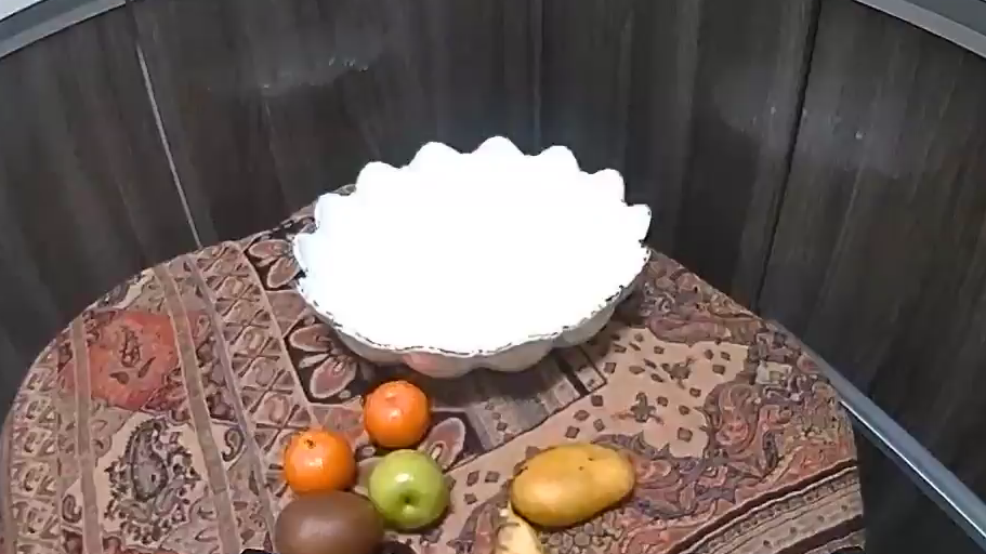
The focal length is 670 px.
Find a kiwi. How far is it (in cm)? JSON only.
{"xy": [327, 533], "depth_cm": 35.2}
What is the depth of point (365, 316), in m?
0.520
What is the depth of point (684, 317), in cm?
53.8
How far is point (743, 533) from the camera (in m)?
0.397
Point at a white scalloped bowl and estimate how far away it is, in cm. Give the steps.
Location: (496, 255)
Edges: (303, 273), (641, 239)
Span in the image = sqrt((641 - 303)**2 + (273 - 239)**2) = 340 px
Actual span ~ 27.2 cm
Distance = focal length * actual span / span in the image = 670 * 27.2 / 340 = 53.6 cm
